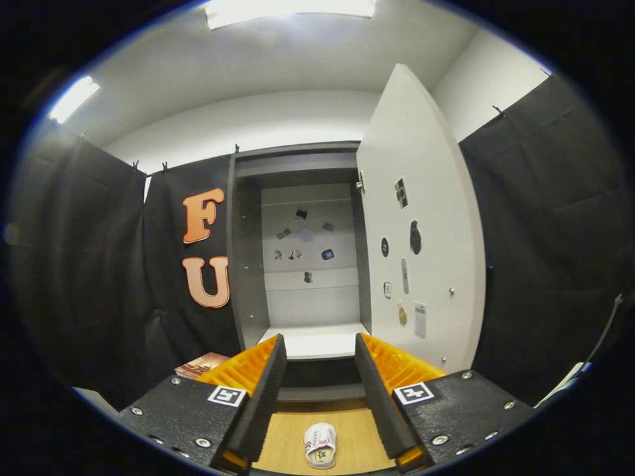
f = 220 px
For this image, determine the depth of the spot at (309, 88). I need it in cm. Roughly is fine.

134 cm

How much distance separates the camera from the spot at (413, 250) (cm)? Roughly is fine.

26 cm

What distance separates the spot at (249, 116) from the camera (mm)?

1233 mm

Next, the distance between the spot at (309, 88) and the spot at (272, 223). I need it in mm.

1426 mm

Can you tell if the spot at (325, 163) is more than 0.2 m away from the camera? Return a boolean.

True

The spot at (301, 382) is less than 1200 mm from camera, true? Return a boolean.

True

